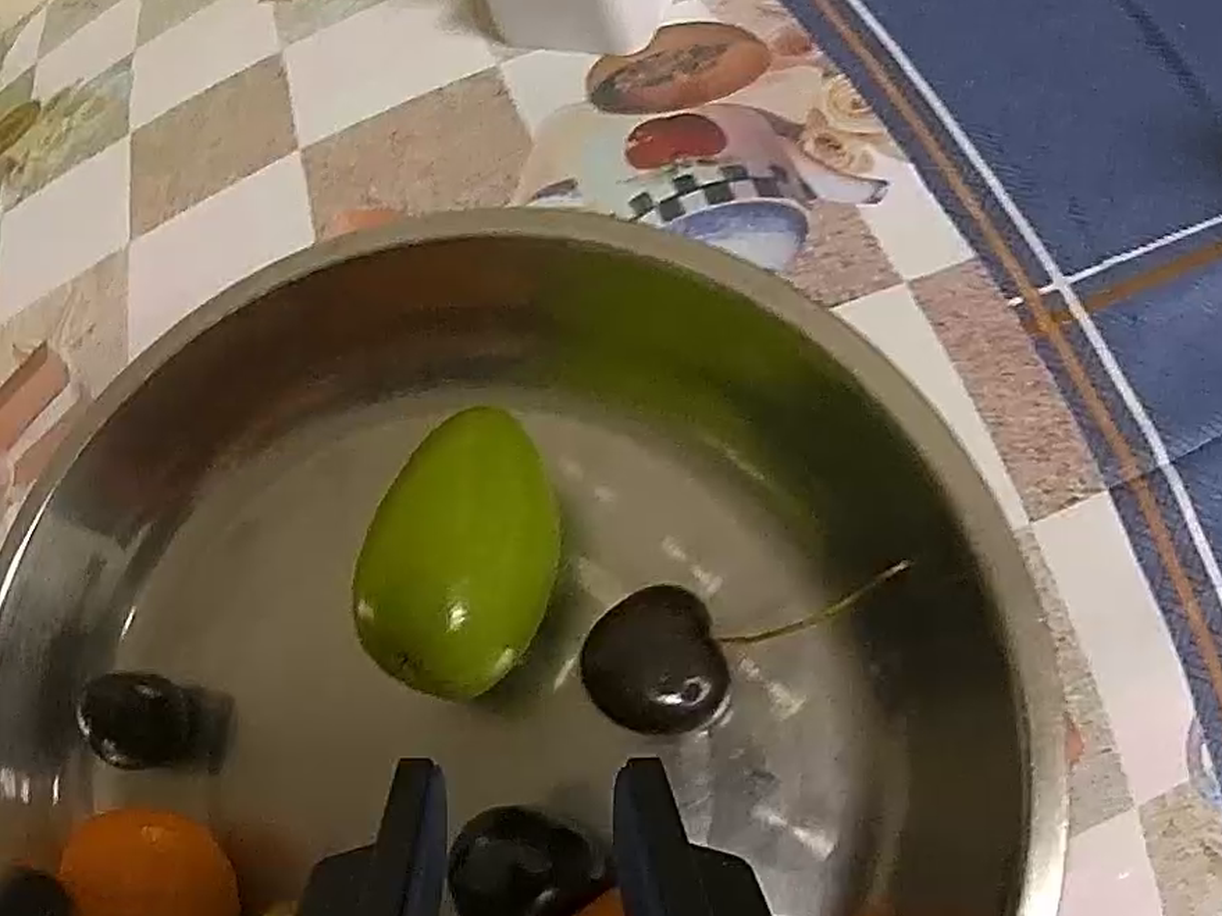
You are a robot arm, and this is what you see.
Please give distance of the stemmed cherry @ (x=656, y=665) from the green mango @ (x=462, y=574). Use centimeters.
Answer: Approximately 3.8 cm.
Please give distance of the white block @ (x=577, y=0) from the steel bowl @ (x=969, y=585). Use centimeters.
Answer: Approximately 18.7 cm.
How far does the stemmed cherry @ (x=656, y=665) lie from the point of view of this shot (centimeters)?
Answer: Approximately 14.9 cm.
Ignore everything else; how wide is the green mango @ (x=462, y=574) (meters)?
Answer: Approximately 0.036 m.
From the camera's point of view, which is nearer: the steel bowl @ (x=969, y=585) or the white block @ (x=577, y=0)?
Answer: The steel bowl.
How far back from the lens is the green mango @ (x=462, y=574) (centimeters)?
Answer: Approximately 14.9 cm.
